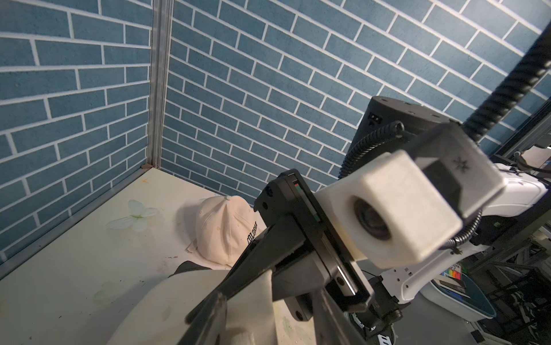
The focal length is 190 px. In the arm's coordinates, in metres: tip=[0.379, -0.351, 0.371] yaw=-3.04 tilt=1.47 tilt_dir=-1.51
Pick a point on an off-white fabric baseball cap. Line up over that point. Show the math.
Off-white fabric baseball cap: at (226, 225)
Where the gripper would land: (266, 299)
Gap right in the image ≈ -0.012 m
Gap up in the image ≈ 0.308 m
Image right, in the arm's axes = (cos(yaw), sin(yaw)) = (cos(-3.04), sin(-3.04)) = (-0.995, -0.101)
Image up, in the arm's axes = (-sin(yaw), cos(yaw)) = (0.101, -0.995)
Move = gap right × image right + gap up × image up = -0.012 × (-0.995, -0.101) + 0.308 × (0.101, -0.995) = (0.043, -0.305) m
Goal = tip + move = (0.379, -0.351) + (0.043, -0.305) = (0.422, -0.656) m
Distance to move = √(0.043² + (-0.305)²) = 0.308 m
Lined up already (within 0.02 m)? 0.308 ≥ 0.02, so no
